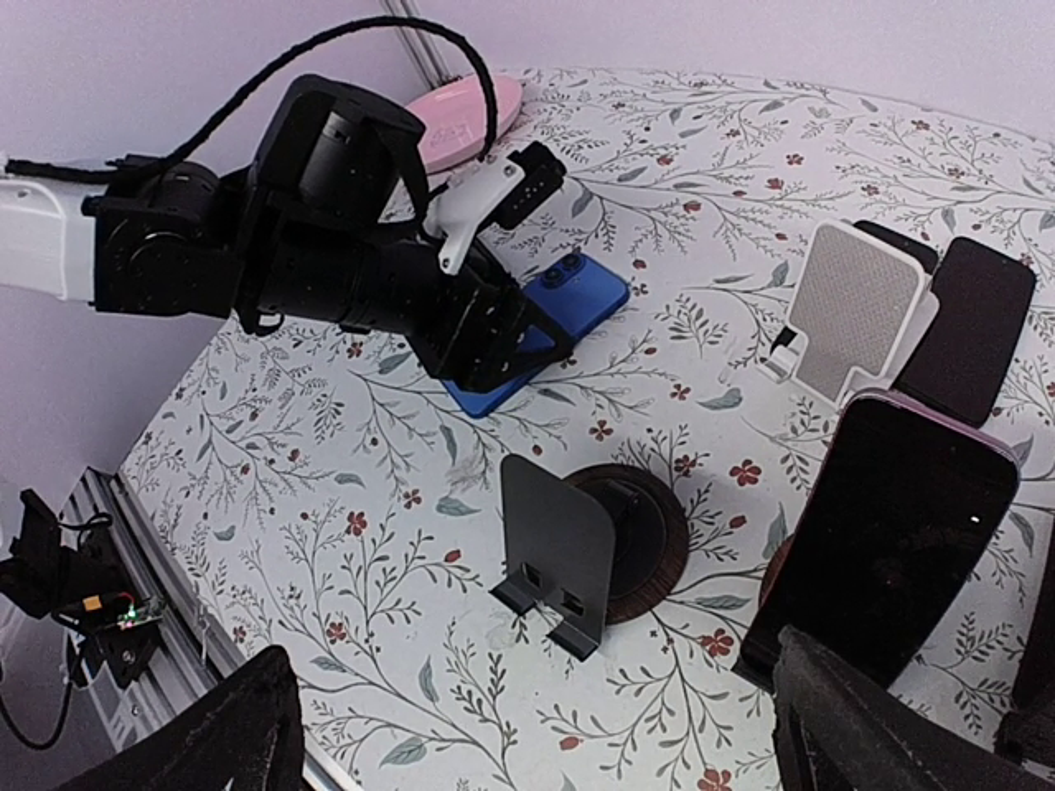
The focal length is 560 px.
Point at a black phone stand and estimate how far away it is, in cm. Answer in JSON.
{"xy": [599, 536], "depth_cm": 23.1}
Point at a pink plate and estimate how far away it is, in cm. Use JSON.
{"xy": [452, 114], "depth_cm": 65.0}
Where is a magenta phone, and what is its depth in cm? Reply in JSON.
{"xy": [914, 490], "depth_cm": 16.1}
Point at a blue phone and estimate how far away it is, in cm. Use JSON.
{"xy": [581, 292], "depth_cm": 40.1}
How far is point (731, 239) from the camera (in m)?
0.393
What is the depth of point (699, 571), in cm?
27.8
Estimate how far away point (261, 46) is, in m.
0.550
